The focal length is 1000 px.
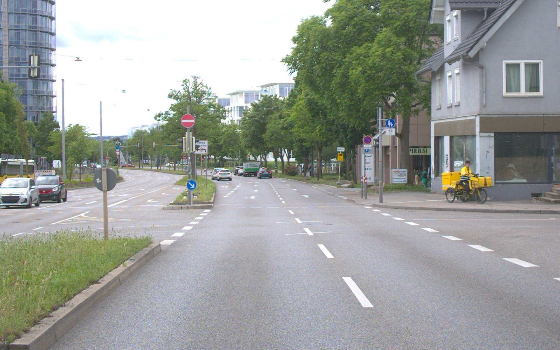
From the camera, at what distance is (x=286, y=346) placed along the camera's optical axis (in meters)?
8.70

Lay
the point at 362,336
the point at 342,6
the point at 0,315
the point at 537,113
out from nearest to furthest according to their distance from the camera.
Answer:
the point at 0,315 < the point at 362,336 < the point at 537,113 < the point at 342,6

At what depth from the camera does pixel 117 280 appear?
1243cm

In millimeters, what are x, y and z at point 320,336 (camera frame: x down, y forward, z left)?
(1529, 9317, -394)

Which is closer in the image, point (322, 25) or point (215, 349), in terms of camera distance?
point (215, 349)

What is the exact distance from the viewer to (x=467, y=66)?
45743 mm

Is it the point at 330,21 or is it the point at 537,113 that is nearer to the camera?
the point at 537,113

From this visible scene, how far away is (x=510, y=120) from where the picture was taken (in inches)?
1639

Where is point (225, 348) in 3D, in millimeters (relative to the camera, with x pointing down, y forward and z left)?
(1524, 8682, 460)

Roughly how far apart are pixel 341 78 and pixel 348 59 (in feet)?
6.68

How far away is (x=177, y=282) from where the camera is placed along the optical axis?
13.4m

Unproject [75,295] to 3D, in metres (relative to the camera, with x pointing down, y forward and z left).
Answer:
(1.30, 10.54, 2.14)

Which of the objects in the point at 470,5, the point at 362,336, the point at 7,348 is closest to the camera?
the point at 7,348

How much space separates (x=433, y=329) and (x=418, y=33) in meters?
49.0

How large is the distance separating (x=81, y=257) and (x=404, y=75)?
4427cm

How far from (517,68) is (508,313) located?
32.6m

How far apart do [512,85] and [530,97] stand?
0.95m

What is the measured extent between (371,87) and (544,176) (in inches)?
637

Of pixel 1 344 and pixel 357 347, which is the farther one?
pixel 357 347

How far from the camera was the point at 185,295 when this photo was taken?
12.1 meters

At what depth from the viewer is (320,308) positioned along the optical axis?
37.0 ft

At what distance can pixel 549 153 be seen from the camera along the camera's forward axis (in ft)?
154

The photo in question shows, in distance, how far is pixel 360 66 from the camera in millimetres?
57541
